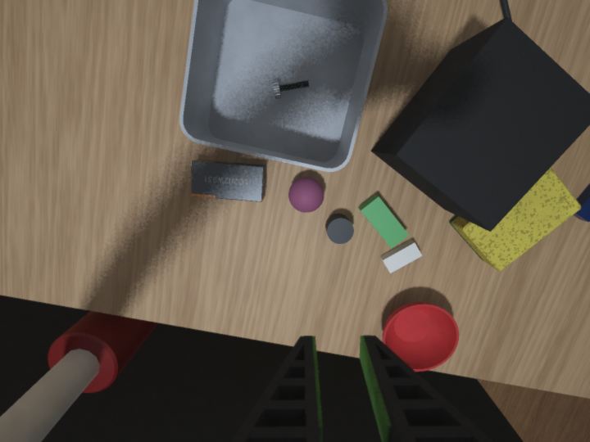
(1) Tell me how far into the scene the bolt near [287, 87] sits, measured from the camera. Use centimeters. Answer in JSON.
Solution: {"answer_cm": 35.0}
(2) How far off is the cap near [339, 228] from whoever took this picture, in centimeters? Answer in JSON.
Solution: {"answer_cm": 37.6}
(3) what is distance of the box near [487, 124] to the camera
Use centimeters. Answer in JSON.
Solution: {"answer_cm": 27.6}
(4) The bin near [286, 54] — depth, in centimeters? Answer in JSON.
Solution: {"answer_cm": 35.4}
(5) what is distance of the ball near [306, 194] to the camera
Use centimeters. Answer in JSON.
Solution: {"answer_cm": 35.3}
